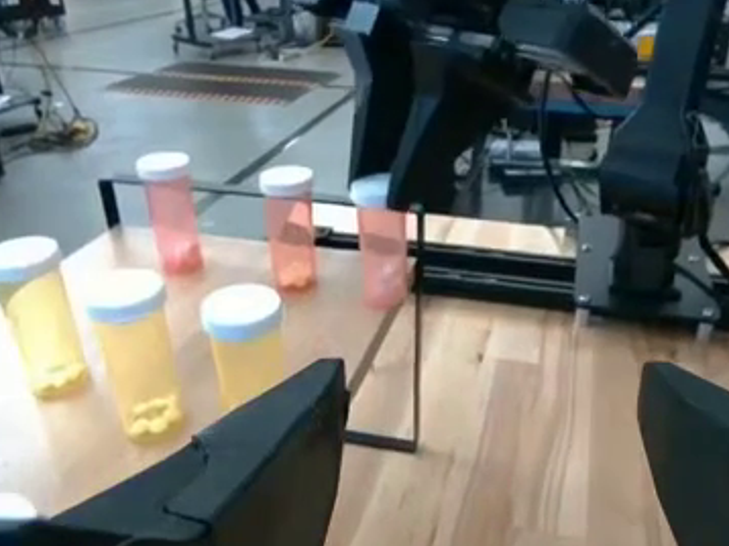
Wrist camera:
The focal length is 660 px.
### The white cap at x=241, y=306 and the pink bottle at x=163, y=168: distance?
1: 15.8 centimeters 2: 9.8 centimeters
1

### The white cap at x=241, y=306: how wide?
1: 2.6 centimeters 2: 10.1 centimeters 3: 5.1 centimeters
1

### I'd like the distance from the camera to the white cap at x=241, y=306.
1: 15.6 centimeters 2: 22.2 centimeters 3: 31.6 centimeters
2

